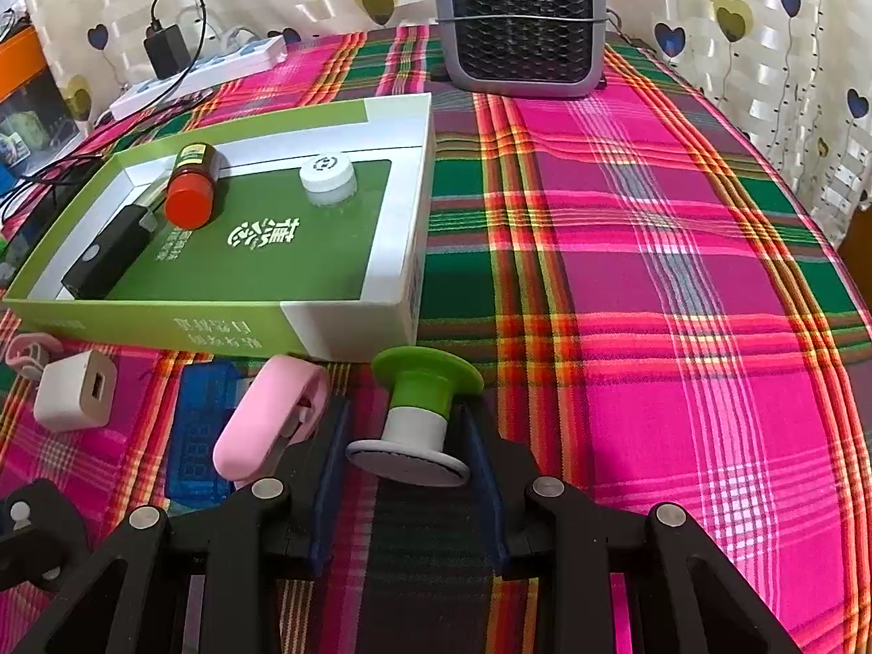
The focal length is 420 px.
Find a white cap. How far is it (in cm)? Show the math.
Location: (327, 179)
Edges: (305, 190), (354, 167)
Size in the image = √((354 − 305)² + (190 − 167)²) = 54 px
True size ≈ 2.7 cm
Distance = focal length × true size ÷ size in the image = 420 × 2.7 ÷ 54 = 21.0 cm
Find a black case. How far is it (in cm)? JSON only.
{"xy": [112, 253], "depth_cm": 18.9}
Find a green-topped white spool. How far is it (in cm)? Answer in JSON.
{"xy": [422, 413], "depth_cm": 10.7}
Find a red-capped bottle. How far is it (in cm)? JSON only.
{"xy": [194, 185], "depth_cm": 19.8}
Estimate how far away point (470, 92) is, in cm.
27.2
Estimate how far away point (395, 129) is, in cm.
22.2
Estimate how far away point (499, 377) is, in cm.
13.6
